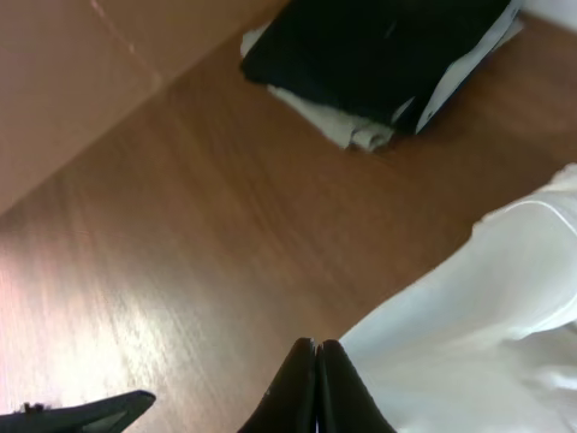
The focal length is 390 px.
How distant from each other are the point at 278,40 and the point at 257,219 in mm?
246

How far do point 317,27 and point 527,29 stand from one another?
26.1cm

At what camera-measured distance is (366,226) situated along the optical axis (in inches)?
16.19

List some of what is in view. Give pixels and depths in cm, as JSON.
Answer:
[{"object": "cloth", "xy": [536, 277], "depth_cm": 26.2}]

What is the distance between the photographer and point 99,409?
219 mm

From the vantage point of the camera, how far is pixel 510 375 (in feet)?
0.92

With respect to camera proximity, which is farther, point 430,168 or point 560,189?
point 430,168

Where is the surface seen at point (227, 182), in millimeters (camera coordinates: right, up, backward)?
(-78, 45, -515)

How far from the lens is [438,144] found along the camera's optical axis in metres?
0.43

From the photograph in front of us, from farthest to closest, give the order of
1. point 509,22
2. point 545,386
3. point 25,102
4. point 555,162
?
point 25,102, point 509,22, point 555,162, point 545,386

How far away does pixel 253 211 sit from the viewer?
477mm

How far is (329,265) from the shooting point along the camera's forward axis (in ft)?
1.33

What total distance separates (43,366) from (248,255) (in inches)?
11.13

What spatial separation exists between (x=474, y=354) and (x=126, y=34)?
0.62 metres

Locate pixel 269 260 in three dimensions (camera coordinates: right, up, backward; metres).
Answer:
(-0.020, -0.049, -0.436)

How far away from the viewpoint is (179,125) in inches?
23.98

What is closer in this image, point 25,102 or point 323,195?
point 323,195

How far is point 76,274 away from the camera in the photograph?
53.8cm
